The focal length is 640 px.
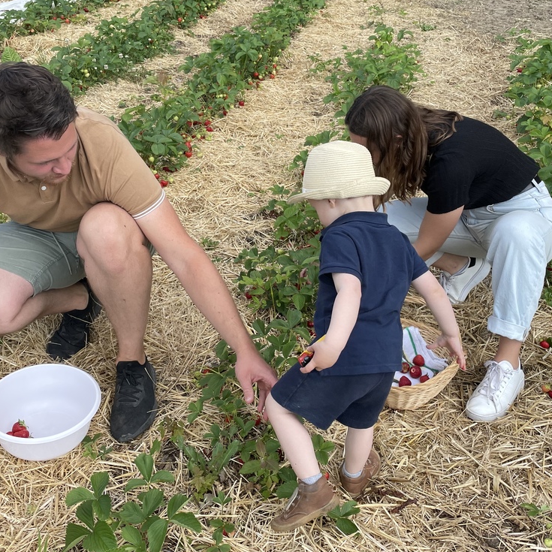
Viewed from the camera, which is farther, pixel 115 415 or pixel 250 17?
pixel 250 17

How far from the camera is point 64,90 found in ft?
7.20

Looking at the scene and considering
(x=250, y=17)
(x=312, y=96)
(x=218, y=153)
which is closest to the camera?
(x=218, y=153)

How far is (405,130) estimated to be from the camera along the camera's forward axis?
2.40m

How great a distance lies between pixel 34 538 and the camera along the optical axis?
2.27 metres

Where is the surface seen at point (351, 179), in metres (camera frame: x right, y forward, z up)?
(0.23, 1.94, 0.29)

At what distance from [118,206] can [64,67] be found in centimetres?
325

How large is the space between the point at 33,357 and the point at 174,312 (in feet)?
2.36

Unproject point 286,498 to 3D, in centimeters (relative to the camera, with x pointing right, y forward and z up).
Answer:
(4, 225, -78)

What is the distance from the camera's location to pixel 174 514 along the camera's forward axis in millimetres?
2012

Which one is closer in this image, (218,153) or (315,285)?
(315,285)

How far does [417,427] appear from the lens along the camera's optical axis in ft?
8.83

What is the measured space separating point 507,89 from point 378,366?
459 centimetres

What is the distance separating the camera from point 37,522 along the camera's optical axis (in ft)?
7.61

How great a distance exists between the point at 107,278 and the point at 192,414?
647 millimetres

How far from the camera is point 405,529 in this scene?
7.61 feet

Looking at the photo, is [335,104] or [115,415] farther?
[335,104]

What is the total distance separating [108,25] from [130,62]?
43 cm

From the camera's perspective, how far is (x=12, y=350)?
9.97 feet

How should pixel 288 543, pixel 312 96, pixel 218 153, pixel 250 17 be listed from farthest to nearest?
pixel 250 17
pixel 312 96
pixel 218 153
pixel 288 543

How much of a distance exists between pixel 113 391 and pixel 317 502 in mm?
1142

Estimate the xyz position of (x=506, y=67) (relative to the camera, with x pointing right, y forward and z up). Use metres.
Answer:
(2.26, 6.20, 2.05)

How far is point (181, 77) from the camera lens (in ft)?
19.4
